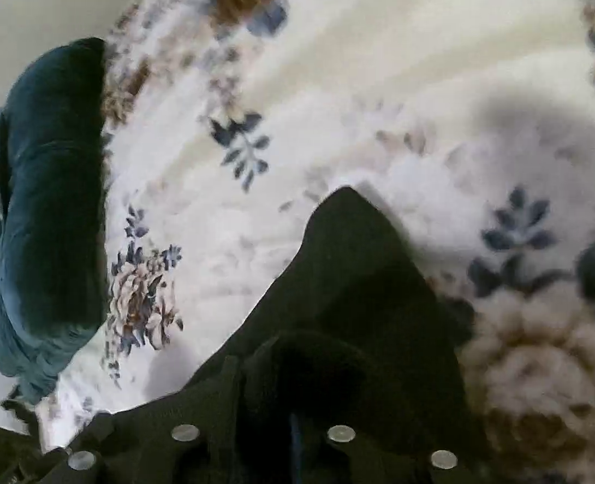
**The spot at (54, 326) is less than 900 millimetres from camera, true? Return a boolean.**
True

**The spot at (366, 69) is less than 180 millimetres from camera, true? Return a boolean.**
False

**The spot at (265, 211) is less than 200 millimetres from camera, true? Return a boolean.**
False

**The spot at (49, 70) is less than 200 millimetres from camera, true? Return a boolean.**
False

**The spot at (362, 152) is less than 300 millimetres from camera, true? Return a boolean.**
True

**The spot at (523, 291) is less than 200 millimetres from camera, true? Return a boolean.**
True

